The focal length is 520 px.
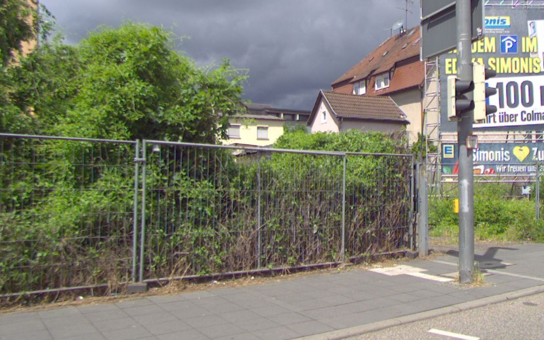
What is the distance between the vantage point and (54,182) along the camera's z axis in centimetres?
803

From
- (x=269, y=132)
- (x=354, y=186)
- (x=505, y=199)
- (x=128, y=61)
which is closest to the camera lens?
(x=128, y=61)

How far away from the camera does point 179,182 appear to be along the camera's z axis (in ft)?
25.8

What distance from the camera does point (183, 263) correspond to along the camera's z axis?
7.55 m

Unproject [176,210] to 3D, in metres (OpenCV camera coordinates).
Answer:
(-1.35, 0.56, 7.66)

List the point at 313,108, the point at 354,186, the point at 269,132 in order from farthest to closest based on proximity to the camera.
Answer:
the point at 269,132
the point at 313,108
the point at 354,186

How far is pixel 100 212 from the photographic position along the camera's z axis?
7.10 metres

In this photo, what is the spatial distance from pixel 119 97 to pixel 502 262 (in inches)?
275

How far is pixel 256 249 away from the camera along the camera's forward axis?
8.09 meters

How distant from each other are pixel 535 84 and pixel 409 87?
20622 millimetres

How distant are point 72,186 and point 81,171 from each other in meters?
0.23

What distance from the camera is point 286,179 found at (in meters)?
8.40

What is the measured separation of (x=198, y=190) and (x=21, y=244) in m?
2.42

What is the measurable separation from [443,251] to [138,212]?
249 inches

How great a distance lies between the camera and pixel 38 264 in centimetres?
652

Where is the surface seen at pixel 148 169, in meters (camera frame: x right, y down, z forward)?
(-1.73, 0.00, 7.66)

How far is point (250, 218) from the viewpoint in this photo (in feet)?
26.6

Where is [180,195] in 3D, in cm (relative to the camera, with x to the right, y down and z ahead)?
(-132, 36, 775)

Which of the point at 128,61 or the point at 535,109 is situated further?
the point at 535,109

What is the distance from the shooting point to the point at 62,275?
6.73m

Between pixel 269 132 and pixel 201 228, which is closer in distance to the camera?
pixel 201 228

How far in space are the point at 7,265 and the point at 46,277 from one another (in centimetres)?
44

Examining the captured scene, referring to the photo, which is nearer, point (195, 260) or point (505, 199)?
point (195, 260)
